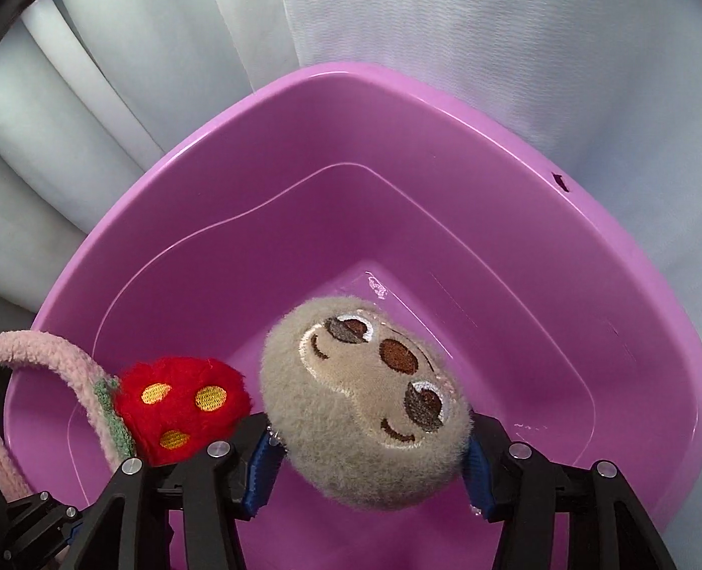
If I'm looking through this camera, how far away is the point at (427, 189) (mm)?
162
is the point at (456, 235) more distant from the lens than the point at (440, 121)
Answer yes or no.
yes
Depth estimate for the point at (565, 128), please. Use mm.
91
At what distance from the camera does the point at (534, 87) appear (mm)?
79
